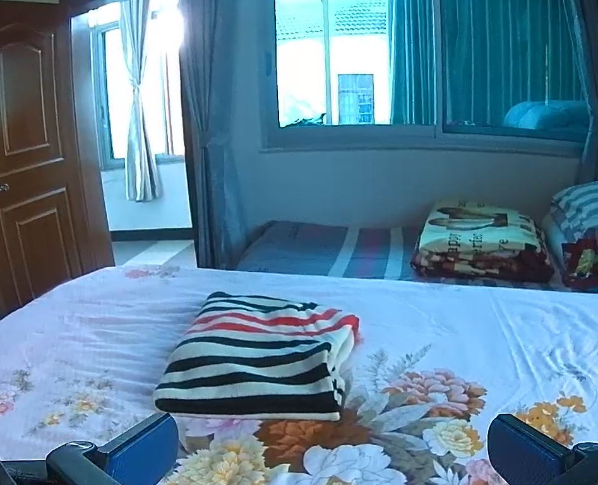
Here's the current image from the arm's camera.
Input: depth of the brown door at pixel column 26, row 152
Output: 82.7 inches
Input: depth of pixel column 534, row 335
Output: 21.8 inches
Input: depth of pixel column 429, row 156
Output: 83.3 inches
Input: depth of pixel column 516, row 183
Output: 80.1 inches
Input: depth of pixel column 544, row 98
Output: 80.7 inches
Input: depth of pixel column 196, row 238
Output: 91.7 inches
